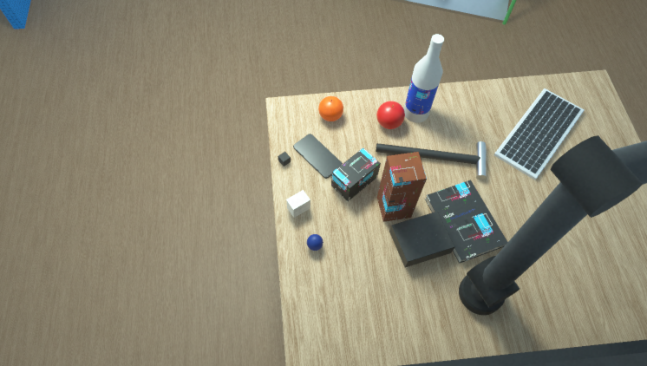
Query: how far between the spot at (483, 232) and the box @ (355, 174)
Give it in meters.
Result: 0.36
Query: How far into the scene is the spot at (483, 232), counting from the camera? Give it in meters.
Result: 1.33
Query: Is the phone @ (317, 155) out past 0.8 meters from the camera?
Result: yes
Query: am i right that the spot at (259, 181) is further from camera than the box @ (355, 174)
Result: yes
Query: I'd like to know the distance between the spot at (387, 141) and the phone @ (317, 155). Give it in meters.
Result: 0.21
